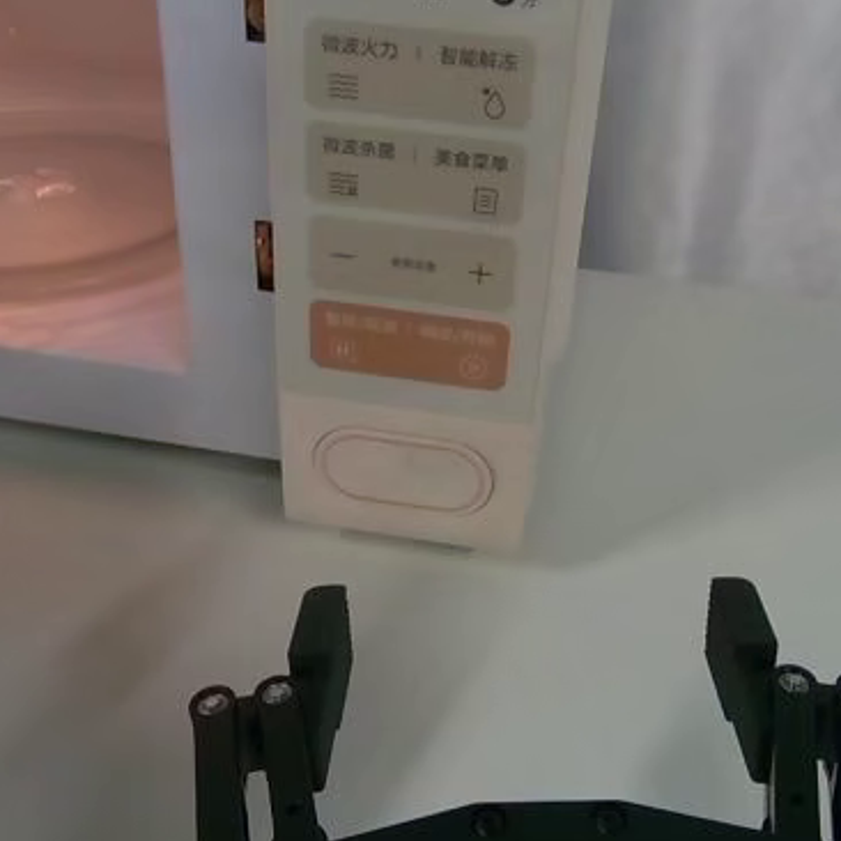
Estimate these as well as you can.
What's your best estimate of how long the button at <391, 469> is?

About 5.6 centimeters.

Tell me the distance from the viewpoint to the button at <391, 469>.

About 28.4 centimeters.

